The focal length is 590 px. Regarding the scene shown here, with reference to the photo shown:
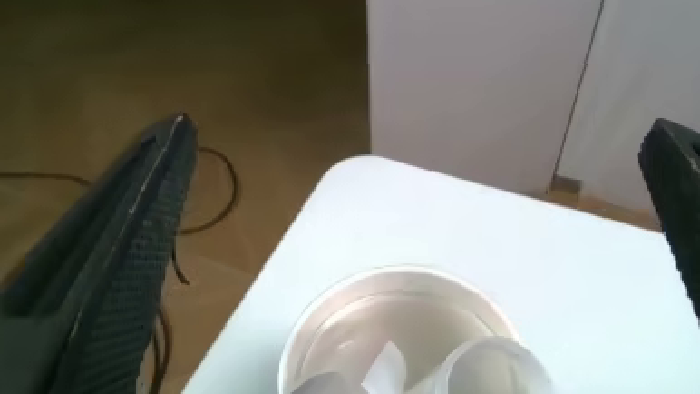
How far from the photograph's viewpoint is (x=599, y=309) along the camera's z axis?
29.2 centimetres

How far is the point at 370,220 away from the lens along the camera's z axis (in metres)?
0.34

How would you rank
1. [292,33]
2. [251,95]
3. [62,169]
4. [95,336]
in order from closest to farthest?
1. [95,336]
2. [62,169]
3. [251,95]
4. [292,33]

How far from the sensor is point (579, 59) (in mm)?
1055

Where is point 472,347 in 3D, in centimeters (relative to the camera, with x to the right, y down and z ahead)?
(3.3, 4.1, 16.1)

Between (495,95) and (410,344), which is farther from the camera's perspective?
(495,95)

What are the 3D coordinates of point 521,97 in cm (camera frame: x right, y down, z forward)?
(32.9, -19.2, 110.6)

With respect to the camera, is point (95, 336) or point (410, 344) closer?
point (95, 336)

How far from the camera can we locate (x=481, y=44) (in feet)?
3.29

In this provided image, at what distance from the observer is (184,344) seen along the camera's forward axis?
1174 mm

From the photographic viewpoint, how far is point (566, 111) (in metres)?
1.15

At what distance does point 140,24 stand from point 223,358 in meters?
1.90

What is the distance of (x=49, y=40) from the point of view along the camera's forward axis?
1.92 m

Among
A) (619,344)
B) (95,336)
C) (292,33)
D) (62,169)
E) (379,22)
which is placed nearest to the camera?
(95,336)

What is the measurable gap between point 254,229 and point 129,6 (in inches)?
45.50

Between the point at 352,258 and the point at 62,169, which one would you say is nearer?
the point at 352,258

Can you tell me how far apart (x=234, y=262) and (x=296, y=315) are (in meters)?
1.02

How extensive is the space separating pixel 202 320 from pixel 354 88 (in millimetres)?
793

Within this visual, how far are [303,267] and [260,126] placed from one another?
4.265 feet

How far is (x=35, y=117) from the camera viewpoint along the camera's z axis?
1.66 m

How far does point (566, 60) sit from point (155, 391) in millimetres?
979

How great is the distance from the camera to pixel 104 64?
180.8 centimetres

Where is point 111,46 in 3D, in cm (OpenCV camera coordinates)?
(-77.0, -48.8, 187.6)
